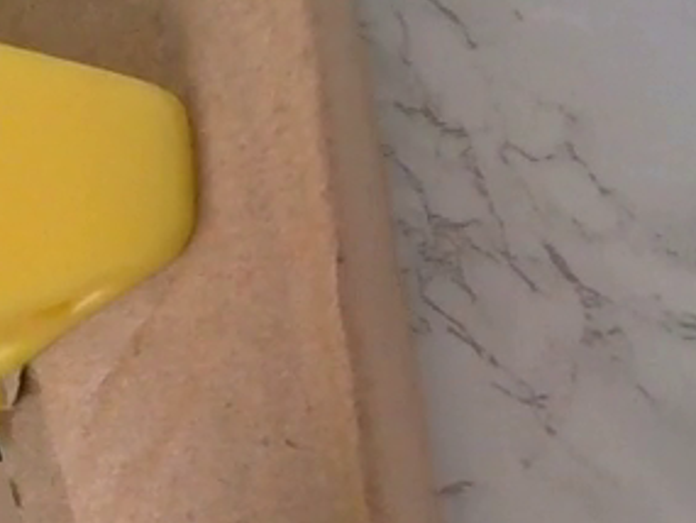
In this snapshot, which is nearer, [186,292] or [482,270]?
[186,292]

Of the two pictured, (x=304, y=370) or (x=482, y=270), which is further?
(x=482, y=270)

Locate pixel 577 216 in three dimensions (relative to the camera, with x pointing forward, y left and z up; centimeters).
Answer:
(22.9, -5.3, 1.0)

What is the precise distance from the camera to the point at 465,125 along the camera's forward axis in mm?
250

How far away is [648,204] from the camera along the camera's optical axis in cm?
22.0

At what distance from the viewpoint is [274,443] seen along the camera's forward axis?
0.08 metres

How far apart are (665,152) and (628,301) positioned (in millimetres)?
34

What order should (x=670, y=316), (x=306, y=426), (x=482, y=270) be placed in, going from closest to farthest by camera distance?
(x=306, y=426), (x=670, y=316), (x=482, y=270)

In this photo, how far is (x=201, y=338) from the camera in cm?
8.4

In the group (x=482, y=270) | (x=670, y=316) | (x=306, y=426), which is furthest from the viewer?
(x=482, y=270)

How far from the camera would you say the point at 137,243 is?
0.274ft

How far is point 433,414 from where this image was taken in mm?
240

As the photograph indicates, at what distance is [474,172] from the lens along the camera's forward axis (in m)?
0.25

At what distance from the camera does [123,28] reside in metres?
0.09

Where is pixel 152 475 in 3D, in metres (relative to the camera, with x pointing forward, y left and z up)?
(0.085, 0.018, -0.019)

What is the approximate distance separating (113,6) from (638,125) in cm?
15.9

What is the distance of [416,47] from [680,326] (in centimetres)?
10.1

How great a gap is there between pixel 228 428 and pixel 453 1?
0.646 ft

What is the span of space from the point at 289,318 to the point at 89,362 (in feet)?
0.08

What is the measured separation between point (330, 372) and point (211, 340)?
0.041 feet

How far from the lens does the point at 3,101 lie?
8.2cm

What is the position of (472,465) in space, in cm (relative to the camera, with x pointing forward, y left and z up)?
(23.2, -3.0, -5.0)

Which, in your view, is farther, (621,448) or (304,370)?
(621,448)
